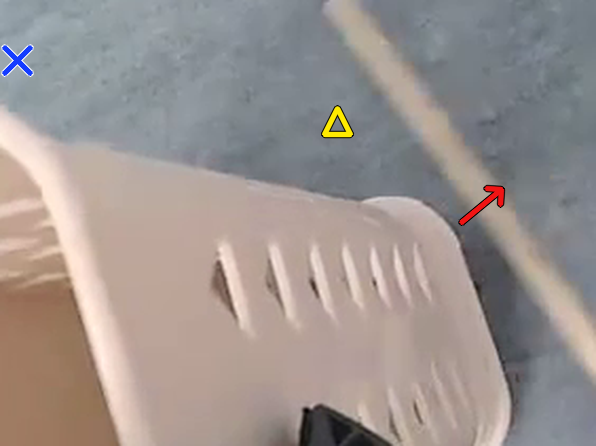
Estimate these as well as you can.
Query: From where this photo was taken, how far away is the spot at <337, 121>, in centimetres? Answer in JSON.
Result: {"answer_cm": 27.3}
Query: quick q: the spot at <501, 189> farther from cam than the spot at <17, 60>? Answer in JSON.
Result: {"answer": false}
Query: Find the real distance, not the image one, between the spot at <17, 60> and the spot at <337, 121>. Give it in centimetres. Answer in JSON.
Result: {"answer_cm": 11.5}
